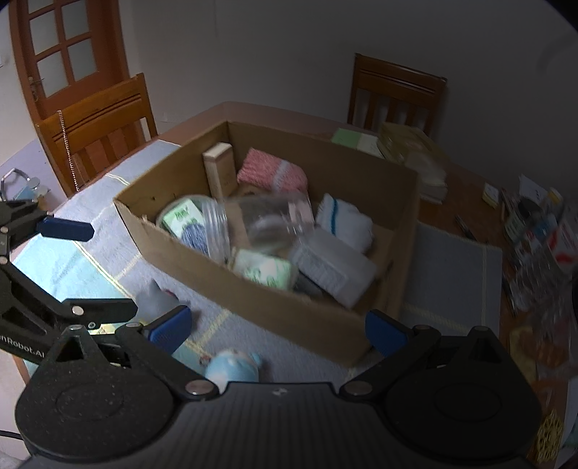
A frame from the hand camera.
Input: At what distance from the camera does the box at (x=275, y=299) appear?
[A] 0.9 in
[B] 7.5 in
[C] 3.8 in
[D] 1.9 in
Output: B
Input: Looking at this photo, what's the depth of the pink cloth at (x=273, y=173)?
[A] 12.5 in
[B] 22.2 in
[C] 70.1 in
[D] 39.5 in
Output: A
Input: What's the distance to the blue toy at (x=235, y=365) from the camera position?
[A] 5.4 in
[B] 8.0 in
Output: B
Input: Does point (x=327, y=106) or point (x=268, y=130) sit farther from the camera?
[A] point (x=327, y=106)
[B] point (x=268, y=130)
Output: A
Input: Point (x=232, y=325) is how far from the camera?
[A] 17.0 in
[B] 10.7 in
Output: B
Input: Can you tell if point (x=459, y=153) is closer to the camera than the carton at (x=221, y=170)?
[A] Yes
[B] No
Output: B
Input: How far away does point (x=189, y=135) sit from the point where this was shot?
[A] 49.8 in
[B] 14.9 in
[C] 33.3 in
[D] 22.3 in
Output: D
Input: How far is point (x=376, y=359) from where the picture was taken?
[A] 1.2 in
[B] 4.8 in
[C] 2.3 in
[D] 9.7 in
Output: D
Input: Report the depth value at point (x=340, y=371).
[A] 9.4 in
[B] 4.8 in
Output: A
